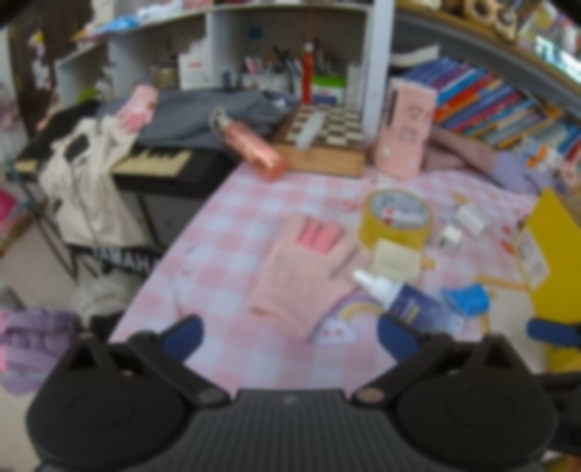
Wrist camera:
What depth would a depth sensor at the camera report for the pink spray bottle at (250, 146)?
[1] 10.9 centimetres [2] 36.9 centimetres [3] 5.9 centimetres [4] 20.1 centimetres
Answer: 2
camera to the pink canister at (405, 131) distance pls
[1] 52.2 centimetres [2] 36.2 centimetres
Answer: 2
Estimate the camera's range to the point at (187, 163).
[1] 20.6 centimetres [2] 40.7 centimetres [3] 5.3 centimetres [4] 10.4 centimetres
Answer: 2
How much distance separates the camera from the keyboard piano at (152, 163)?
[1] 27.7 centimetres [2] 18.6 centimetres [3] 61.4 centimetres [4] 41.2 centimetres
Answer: 4
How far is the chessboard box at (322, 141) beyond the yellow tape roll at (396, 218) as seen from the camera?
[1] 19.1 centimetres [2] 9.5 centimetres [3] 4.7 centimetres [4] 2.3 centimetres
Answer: 2
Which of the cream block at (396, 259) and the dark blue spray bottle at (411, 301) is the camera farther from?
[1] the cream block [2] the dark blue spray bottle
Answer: 1
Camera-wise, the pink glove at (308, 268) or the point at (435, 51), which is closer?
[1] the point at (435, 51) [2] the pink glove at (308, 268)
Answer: 2
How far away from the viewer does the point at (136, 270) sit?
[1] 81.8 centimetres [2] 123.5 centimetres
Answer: 1
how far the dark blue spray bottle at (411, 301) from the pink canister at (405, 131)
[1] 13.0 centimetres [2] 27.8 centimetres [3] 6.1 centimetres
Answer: 2
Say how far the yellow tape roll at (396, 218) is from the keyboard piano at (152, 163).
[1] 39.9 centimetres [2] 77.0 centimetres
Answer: 1
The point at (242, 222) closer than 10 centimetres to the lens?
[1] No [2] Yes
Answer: 1
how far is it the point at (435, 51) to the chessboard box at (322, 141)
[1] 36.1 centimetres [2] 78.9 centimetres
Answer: 1
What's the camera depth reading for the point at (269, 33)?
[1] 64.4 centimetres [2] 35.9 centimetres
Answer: 1
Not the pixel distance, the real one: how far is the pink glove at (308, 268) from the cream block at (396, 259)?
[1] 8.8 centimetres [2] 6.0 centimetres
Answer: 1
